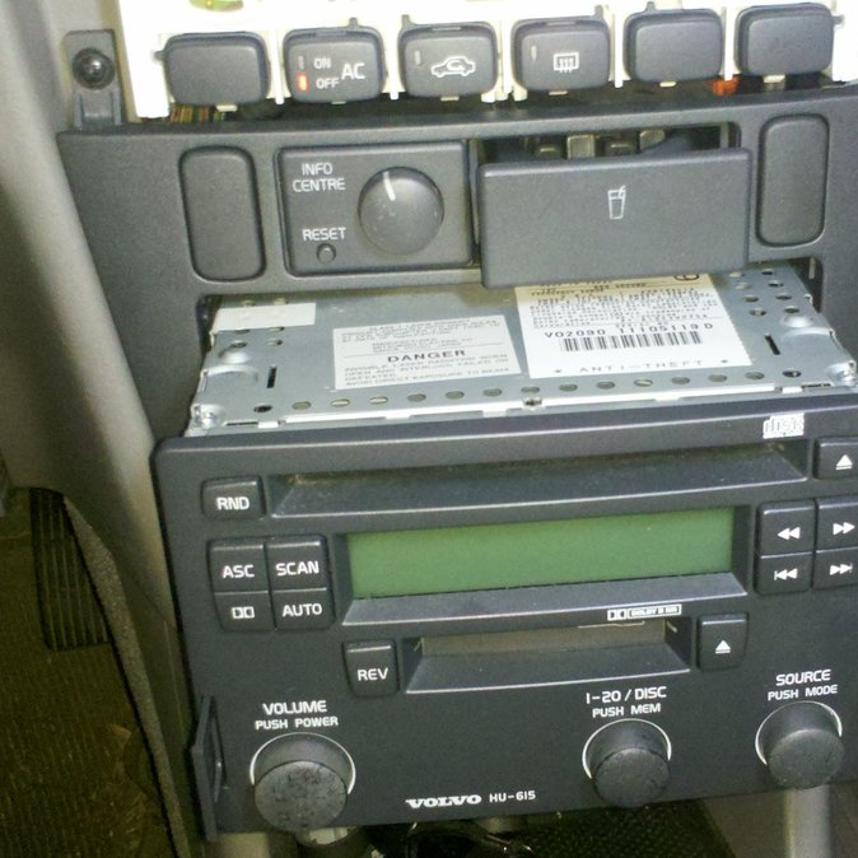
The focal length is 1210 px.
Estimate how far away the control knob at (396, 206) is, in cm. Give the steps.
Opposite edges: (401, 167), (401, 257)
Physical span ~ 2.5 cm
Span in the image = 257 - 167 = 90 px
Depth = focal length * physical span / span in the image = 1210 * 2.5 / 90 = 33.6 cm
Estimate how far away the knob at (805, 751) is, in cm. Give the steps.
Opposite edges: (756, 746), (845, 746)
Physical span ~ 2.5 cm
Span in the image = 845 - 756 = 89 px
Depth = focal length * physical span / span in the image = 1210 * 2.5 / 89 = 34.0 cm
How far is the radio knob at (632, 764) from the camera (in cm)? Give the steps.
Opposite edges: (627, 719), (627, 808)
Physical span ~ 2.5 cm
Span in the image = 808 - 719 = 89 px
Depth = focal length * physical span / span in the image = 1210 * 2.5 / 89 = 34.0 cm
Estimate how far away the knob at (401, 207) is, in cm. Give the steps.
Opposite edges: (401, 167), (401, 257)
Physical span ~ 2.5 cm
Span in the image = 257 - 167 = 90 px
Depth = focal length * physical span / span in the image = 1210 * 2.5 / 90 = 33.6 cm
